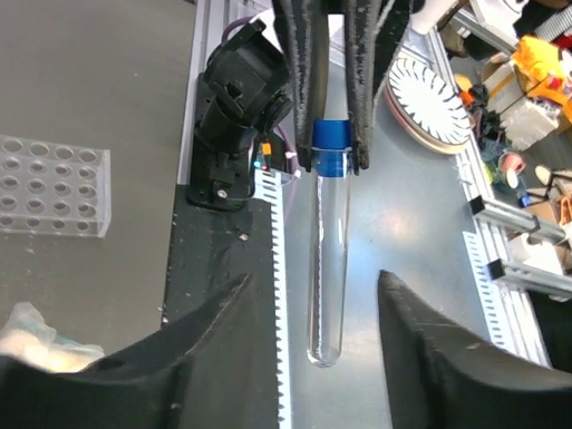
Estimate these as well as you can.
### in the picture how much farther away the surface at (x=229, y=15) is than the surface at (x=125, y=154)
21.3 cm farther.

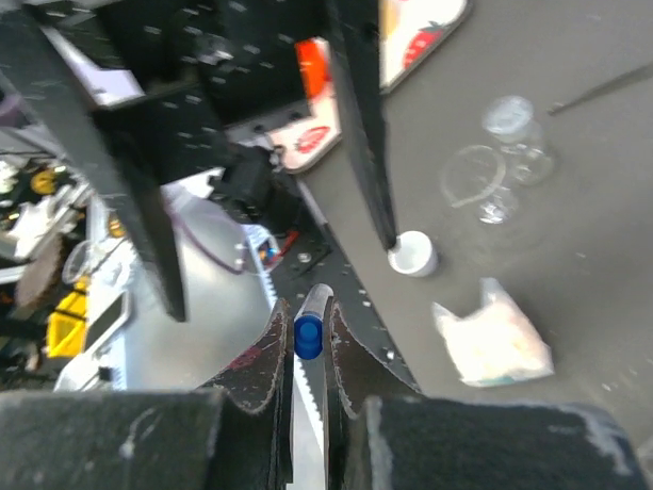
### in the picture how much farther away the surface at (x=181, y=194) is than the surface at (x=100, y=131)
69.6 cm farther.

